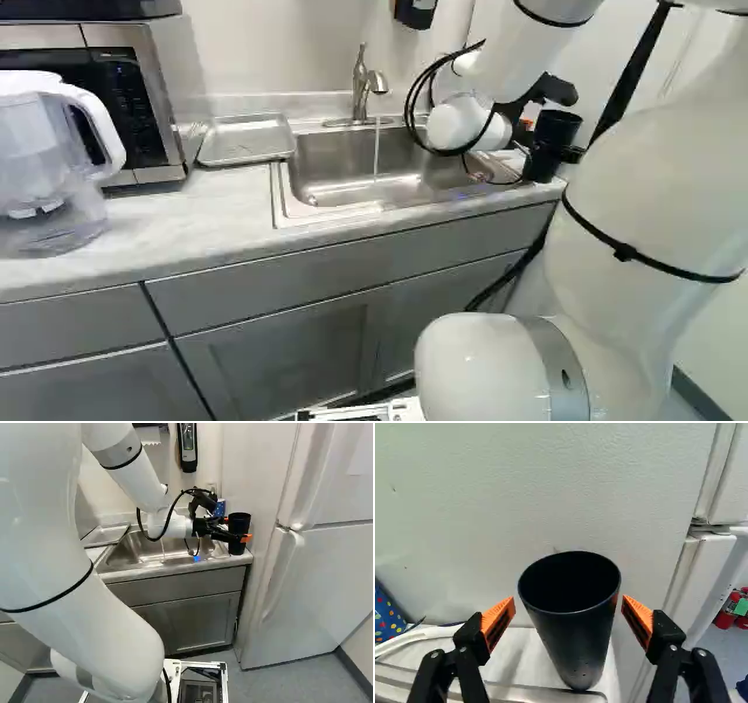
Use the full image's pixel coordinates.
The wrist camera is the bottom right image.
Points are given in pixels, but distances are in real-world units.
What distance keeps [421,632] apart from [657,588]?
1.393 ft

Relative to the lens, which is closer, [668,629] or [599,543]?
[668,629]

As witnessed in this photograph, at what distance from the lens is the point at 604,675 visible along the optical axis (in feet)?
0.653

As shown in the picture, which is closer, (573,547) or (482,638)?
(482,638)

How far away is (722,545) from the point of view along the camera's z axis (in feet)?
0.511

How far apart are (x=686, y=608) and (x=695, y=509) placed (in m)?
0.144

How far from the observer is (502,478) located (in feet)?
0.486

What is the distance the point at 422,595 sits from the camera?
0.885ft

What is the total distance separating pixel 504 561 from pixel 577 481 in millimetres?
142

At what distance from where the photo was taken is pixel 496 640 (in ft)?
0.453

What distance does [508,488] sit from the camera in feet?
0.501

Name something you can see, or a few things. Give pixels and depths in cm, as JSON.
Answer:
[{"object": "pale wall", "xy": [567, 493], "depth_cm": 14.9}, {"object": "upright cup", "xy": [573, 639], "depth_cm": 10.6}]

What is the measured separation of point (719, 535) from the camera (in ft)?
0.504

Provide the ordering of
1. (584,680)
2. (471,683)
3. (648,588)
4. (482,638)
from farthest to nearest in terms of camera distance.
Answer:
(648,588), (584,680), (482,638), (471,683)

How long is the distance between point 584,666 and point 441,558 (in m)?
0.254

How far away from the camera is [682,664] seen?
0.326ft

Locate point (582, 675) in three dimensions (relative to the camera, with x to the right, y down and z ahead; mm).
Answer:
(17, 116, 151)

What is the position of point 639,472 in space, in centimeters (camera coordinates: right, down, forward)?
(6.9, -9.2, 13.2)
